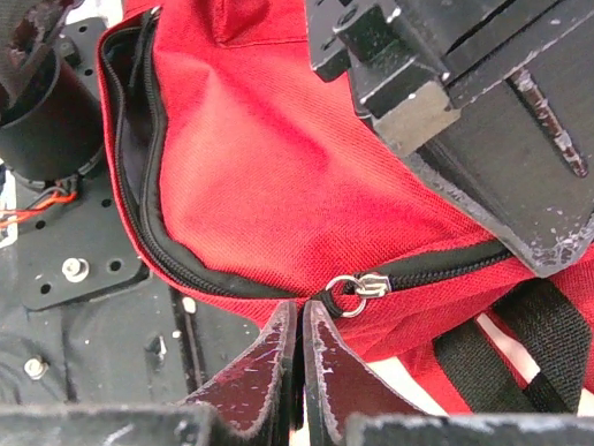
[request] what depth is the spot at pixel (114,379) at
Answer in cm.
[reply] 24.9 cm.
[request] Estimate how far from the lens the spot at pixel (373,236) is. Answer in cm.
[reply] 16.0 cm.
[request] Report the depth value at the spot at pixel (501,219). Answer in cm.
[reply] 11.6 cm.
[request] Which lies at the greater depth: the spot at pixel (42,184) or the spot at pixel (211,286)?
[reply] The spot at pixel (42,184).
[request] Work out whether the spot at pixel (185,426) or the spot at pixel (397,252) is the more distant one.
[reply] The spot at pixel (397,252).
